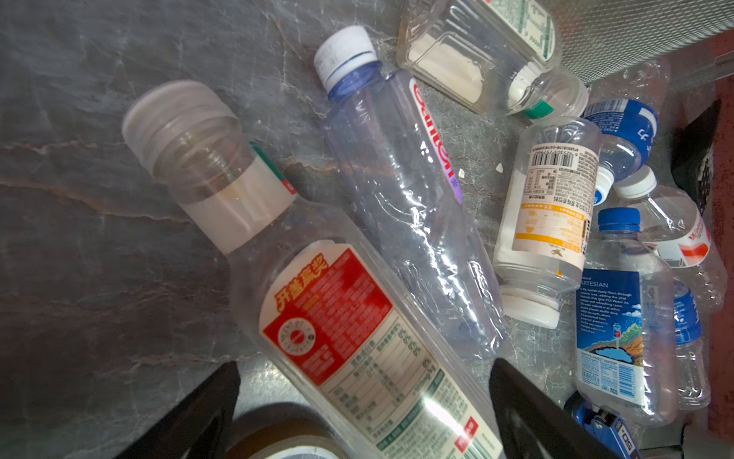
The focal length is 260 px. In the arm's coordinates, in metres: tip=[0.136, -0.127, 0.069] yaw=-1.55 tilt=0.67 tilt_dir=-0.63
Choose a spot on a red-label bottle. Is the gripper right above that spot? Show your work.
Red-label bottle: pixel (337, 318)
Going straight down, the gripper lands at: (359, 374)
Offset right in the picture ≈ -0.008 m
Offset up in the picture ≈ 0.020 m
Picture right, in the arm's axes = (cos(yaw), sin(yaw)) = (cos(-1.55), sin(-1.55)) = (0.021, -1.000)
Picture up, in the arm's axes = (-sin(yaw), cos(yaw)) = (1.000, 0.021)
Move = offset right * picture right + offset up * picture up = -0.008 * (0.021, -1.000) + 0.020 * (1.000, 0.021) = (0.020, 0.008) m
Target = tip + move = (0.136, -0.127) + (0.020, 0.008) = (0.156, -0.119) m
Distance to move = sqrt(0.020^2 + 0.008^2) = 0.022 m
Lined up (within 0.02 m)? 0.022 >= 0.02, so no
